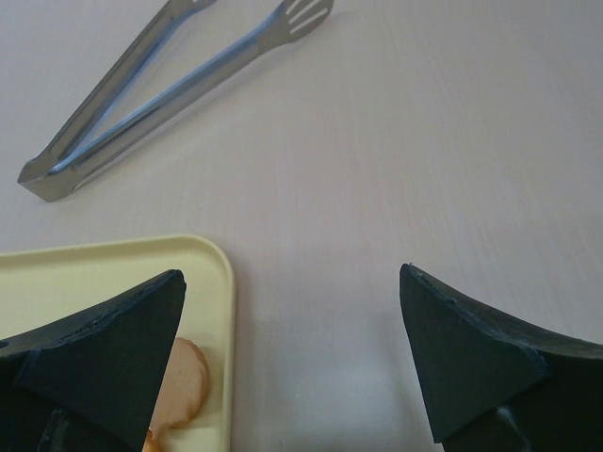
(1) Work out how far left or right the smooth yellow tray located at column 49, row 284 is from the claw. (in centimeters)
Solution: 14.7 cm to the left, approximately.
(2) How far is it, along the gripper's heading, from the fingertips to the smooth yellow tray (centimeters)?
Solution: Approx. 3.6 cm.
